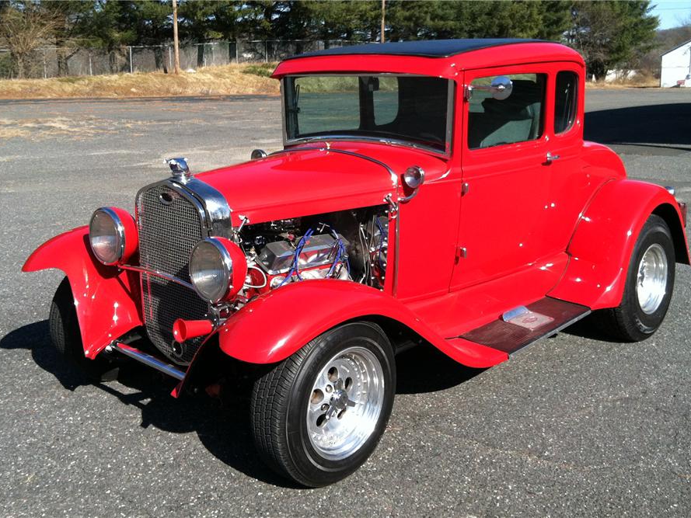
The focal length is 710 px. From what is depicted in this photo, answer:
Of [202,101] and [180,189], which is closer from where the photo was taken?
[180,189]

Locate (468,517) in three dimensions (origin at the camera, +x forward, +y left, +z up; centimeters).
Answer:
(299, -52, -109)

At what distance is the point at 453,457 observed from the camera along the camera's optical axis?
345 centimetres

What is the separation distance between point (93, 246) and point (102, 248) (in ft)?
0.17

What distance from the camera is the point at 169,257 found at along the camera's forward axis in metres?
3.68

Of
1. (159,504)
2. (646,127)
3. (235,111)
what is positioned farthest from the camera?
(235,111)

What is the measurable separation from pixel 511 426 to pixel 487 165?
4.92 feet

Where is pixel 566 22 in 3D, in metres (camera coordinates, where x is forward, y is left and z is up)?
(50.92, -15.90, 17.07)

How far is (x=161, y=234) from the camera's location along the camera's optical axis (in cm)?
370

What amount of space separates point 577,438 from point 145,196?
2.56 metres

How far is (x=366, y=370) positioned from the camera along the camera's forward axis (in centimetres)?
341

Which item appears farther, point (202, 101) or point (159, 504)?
point (202, 101)

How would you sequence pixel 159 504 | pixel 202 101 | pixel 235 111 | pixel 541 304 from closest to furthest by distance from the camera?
pixel 159 504
pixel 541 304
pixel 235 111
pixel 202 101

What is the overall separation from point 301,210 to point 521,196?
158 cm

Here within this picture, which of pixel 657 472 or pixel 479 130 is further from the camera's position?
pixel 479 130

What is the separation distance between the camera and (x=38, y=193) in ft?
33.3

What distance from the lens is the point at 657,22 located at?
6139 centimetres

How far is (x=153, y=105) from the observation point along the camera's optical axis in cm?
2689

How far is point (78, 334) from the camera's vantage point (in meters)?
4.10

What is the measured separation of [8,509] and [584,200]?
3.89 meters

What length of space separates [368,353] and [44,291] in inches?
144

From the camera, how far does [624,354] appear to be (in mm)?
4711

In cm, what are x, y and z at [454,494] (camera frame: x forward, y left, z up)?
(315, -48, -105)
